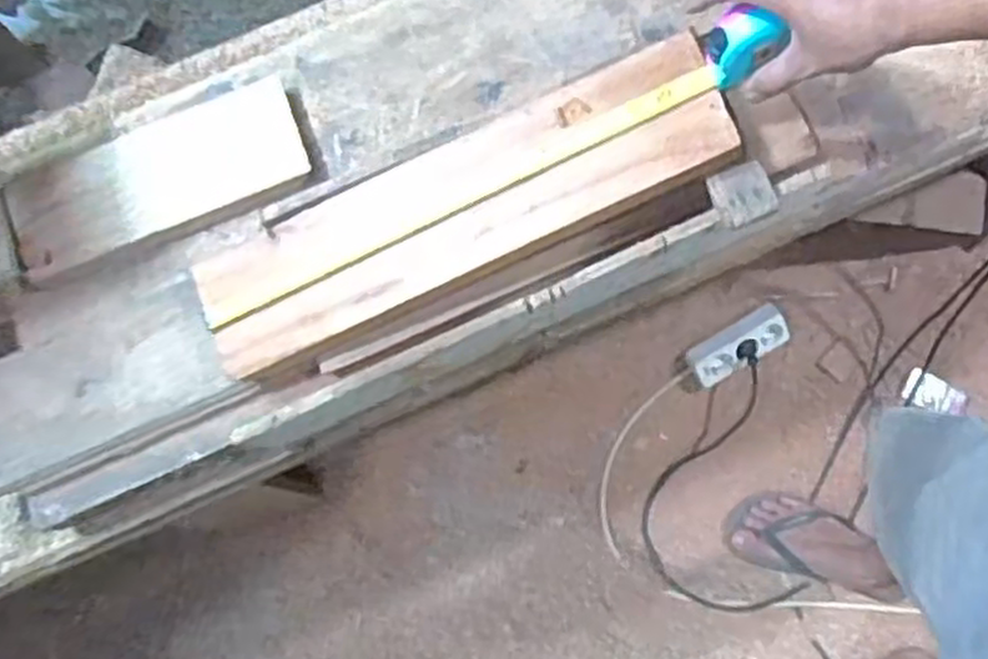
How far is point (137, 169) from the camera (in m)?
0.79
